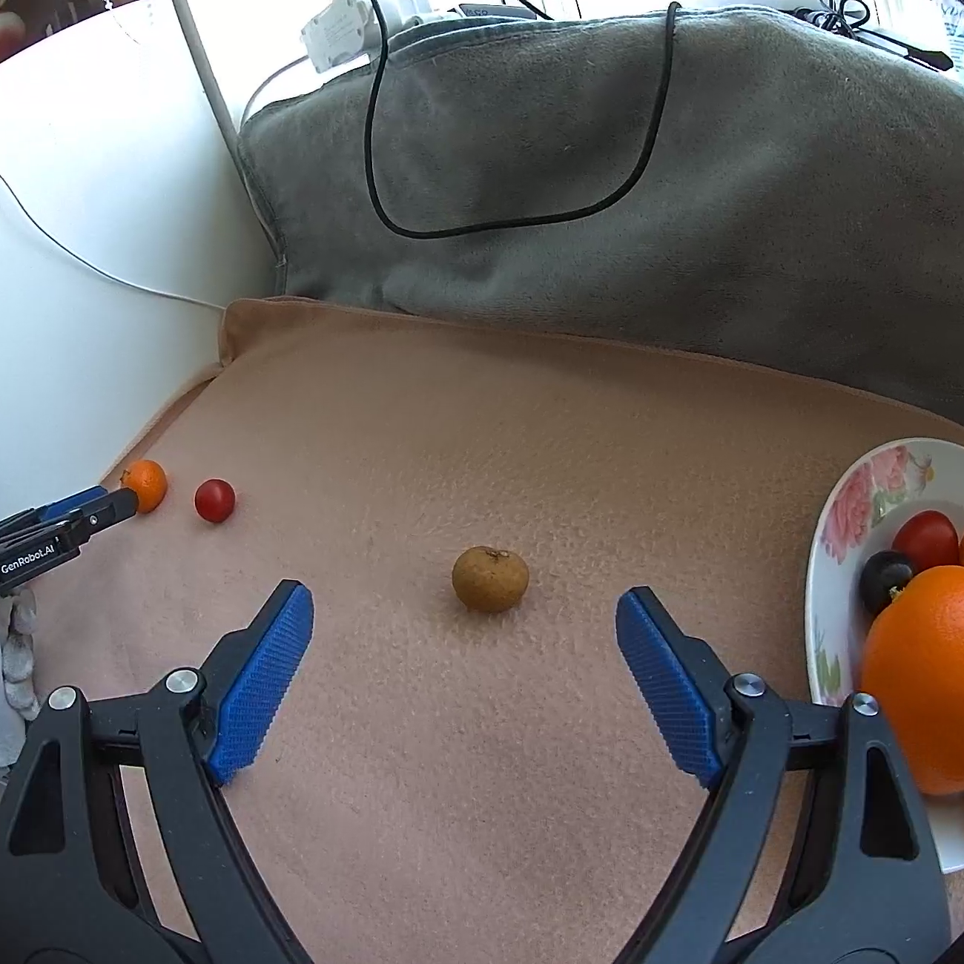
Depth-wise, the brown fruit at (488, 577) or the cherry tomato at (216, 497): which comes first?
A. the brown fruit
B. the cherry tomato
A. the brown fruit
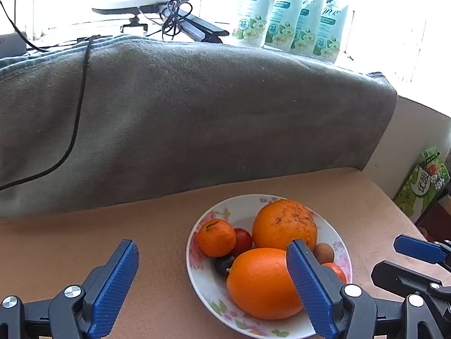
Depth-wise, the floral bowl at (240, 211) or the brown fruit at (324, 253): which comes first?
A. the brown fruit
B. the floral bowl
A. the brown fruit
